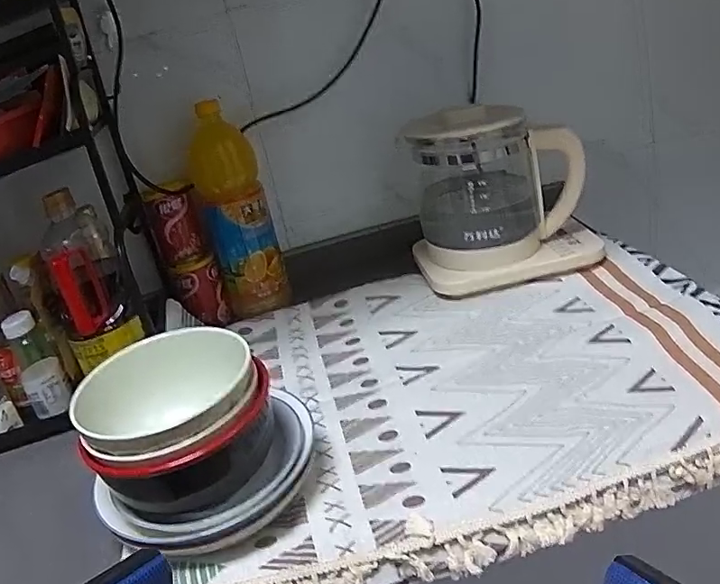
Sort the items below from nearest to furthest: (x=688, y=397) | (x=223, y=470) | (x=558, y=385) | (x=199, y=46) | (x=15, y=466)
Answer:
(x=223, y=470) < (x=688, y=397) < (x=558, y=385) < (x=15, y=466) < (x=199, y=46)

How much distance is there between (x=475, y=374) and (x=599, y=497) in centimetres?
19.1

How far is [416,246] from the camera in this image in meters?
0.897

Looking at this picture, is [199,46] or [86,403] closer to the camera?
[86,403]

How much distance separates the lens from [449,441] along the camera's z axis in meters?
0.565

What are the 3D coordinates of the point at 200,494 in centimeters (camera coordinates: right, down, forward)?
(-12.0, 14.9, 47.5)

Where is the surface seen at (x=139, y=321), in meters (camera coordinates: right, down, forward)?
(-0.246, 0.028, 0.721)

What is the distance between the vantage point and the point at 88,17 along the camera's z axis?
0.739 metres

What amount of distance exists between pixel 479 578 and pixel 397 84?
62.7cm

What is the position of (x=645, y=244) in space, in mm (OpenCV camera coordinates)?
(472, -90, 1048)

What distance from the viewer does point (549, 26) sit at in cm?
87.5

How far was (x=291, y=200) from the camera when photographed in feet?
2.975

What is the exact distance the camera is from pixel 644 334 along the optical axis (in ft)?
2.090

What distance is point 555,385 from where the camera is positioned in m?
0.599

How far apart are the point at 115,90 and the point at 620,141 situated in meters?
0.722

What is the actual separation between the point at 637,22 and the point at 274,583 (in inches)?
35.42

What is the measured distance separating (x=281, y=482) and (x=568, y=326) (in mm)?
355

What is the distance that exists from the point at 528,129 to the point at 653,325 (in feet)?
0.897

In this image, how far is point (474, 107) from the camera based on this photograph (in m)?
0.780

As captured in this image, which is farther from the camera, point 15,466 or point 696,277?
point 696,277

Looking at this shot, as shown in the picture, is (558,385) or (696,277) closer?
(558,385)

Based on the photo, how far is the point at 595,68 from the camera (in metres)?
0.913

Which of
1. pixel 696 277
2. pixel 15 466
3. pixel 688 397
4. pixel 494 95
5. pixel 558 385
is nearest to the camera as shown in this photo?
pixel 688 397
